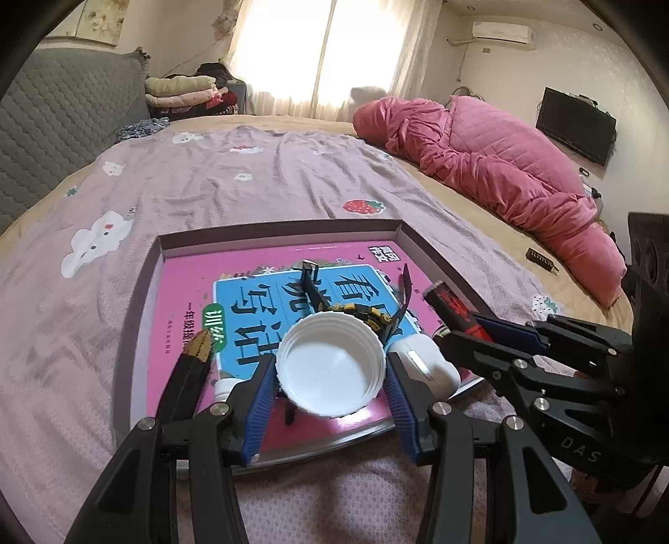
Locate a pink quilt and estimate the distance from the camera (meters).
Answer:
(494, 168), 0.584 meters

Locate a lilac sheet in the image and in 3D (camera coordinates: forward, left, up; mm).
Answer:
[268,184], at (413, 111, 189)

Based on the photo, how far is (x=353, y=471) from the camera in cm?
13.3

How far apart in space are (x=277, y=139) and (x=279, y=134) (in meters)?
0.059

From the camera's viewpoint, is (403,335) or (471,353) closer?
(471,353)

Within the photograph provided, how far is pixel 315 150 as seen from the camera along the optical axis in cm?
63.8

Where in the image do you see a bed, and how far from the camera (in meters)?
(313, 499), 0.115 meters

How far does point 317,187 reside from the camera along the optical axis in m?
0.440

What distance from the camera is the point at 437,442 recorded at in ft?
0.213

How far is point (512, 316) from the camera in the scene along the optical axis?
0.896ft

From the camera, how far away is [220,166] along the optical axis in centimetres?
45.6

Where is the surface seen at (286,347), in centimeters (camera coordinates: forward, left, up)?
(11.5, 2.1, -2.5)

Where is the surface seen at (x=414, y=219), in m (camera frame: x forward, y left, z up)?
(0.412, -0.143, 0.125)

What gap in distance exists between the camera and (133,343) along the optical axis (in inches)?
5.59

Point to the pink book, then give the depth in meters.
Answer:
(268,268), 0.252 meters

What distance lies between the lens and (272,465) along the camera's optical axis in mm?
105

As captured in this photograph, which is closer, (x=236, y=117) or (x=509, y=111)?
(x=236, y=117)

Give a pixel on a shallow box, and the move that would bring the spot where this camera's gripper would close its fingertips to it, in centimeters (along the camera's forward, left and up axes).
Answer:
[289,234], offset (15.0, 4.7, 10.0)

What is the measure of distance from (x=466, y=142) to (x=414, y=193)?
1.584ft

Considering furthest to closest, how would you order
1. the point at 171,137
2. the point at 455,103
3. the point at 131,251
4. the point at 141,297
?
the point at 455,103, the point at 171,137, the point at 131,251, the point at 141,297

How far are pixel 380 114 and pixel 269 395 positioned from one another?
1085mm

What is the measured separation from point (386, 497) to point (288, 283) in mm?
196
